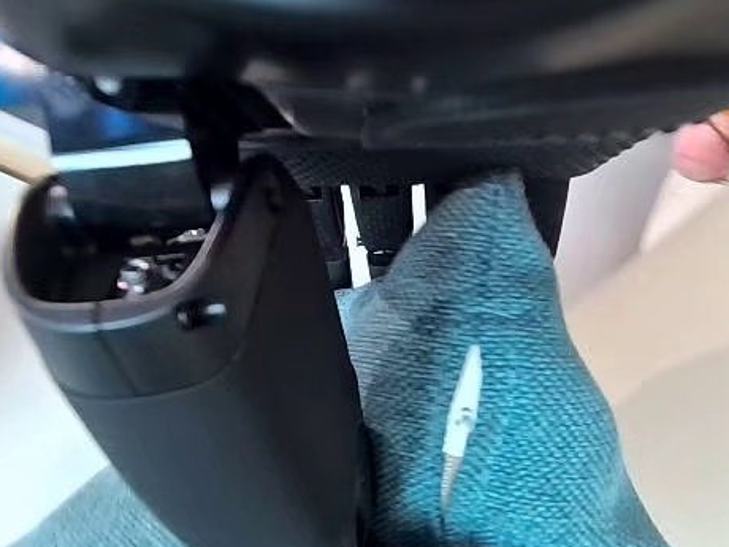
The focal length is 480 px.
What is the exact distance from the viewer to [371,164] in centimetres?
7.6

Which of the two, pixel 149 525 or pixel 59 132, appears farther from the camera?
pixel 149 525

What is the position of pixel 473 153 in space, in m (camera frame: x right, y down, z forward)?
(0.016, -0.018, 0.073)

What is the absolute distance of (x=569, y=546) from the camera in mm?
73

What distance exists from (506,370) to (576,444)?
0.66 inches

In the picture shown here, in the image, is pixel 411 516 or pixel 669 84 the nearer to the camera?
pixel 669 84

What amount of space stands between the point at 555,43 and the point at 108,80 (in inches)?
1.74

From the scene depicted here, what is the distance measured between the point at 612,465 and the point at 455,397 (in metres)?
0.030

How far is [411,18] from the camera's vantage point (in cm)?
4.5

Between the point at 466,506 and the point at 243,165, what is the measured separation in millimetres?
62

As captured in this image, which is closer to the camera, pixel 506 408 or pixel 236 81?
pixel 236 81

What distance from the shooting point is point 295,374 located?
0.062 m

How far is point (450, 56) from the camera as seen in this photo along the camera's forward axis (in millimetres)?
48

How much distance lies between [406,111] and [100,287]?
40 millimetres

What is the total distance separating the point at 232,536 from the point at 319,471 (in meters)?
0.015

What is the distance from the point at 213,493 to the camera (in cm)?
6.0

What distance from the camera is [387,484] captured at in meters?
0.080

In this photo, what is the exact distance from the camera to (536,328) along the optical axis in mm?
76

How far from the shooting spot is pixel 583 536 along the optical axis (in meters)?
0.074

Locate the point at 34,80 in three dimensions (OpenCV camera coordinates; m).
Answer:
(-0.034, -0.020, 0.054)

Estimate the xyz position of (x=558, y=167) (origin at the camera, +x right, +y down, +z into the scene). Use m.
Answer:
(0.033, -0.018, 0.081)
